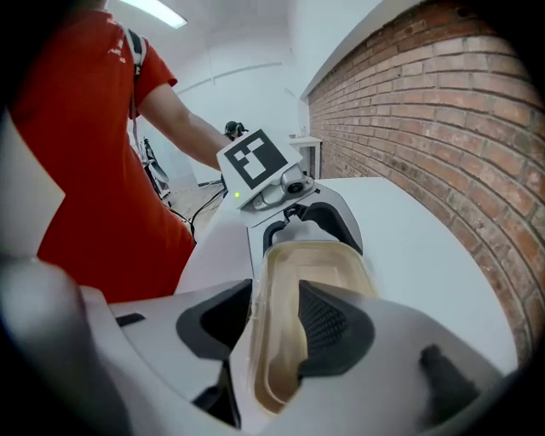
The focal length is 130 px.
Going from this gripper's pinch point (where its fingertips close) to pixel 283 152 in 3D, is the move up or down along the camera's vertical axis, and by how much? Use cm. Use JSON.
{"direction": "up", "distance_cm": 12.1}

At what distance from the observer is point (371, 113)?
1.637ft

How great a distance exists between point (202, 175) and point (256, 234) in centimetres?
328.1

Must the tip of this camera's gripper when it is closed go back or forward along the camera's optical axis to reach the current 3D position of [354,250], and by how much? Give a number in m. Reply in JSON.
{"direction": "forward", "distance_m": 0.036}

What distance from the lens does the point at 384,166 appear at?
1.695 feet

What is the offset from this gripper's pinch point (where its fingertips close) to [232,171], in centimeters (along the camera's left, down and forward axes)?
(3.7, -10.2, 1.9)

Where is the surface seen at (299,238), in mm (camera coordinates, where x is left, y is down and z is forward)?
(-44, 36, 232)

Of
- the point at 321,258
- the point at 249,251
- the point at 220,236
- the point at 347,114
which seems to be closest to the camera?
the point at 321,258

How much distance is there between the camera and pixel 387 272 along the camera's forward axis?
0.489 ft

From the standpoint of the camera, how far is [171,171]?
265.6 centimetres

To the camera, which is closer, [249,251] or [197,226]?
[249,251]

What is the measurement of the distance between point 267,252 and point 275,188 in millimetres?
77

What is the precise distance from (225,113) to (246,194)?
2.85 meters

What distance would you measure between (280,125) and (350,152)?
5.885 feet

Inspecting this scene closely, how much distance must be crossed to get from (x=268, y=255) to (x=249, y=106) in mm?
2752

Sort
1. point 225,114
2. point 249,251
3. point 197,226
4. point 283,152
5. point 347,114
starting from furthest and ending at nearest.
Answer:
point 225,114
point 197,226
point 347,114
point 249,251
point 283,152

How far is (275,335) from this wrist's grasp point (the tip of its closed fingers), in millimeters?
75

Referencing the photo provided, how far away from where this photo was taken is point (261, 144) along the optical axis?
123mm

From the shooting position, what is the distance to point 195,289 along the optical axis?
174 millimetres

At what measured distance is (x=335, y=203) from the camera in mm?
147

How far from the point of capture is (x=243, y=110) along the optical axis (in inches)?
75.96

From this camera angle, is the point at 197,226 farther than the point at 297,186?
Yes

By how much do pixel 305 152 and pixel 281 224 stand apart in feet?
8.30

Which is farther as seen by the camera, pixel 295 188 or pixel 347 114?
pixel 347 114

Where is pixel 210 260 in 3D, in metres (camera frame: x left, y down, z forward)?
(0.118, 0.076, 0.217)

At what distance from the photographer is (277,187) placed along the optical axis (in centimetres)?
13.7

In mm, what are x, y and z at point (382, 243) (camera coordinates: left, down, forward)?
(-194, 45, 192)
